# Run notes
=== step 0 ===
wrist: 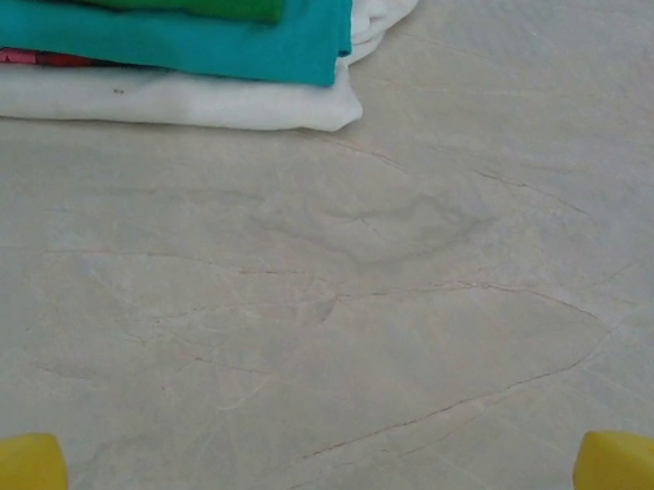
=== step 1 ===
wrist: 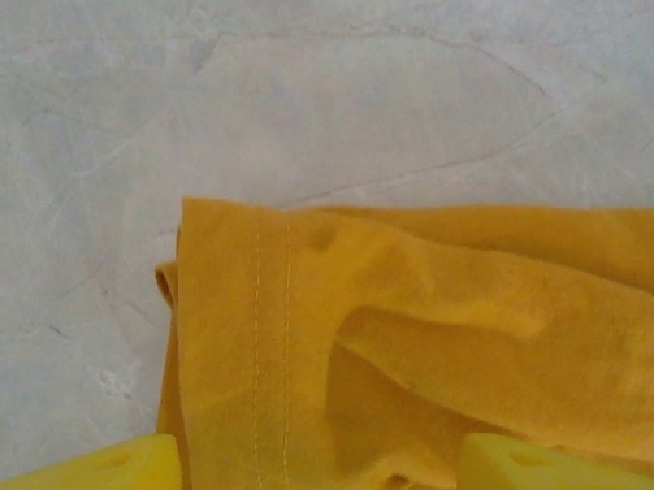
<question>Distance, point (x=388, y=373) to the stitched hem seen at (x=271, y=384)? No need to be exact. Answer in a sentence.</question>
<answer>A string stretched from point (x=388, y=373) to the stitched hem seen at (x=271, y=384) would measure 3 cm.</answer>
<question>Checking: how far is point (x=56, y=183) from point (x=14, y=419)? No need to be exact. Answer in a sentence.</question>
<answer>The distance of point (x=56, y=183) from point (x=14, y=419) is about 7 cm.</answer>
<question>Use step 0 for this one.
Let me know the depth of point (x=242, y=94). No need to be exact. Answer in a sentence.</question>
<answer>From the lens, point (x=242, y=94) is about 23 cm away.</answer>
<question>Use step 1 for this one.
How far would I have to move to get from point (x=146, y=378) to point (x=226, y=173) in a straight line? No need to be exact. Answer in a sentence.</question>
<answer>The distance from point (x=146, y=378) to point (x=226, y=173) is 6 cm.</answer>
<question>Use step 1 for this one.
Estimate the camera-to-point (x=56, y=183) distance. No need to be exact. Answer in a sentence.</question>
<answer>Point (x=56, y=183) has a depth from the camera of 14 cm.</answer>
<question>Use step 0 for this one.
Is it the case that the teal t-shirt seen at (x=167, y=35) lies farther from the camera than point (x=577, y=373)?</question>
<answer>Yes.</answer>
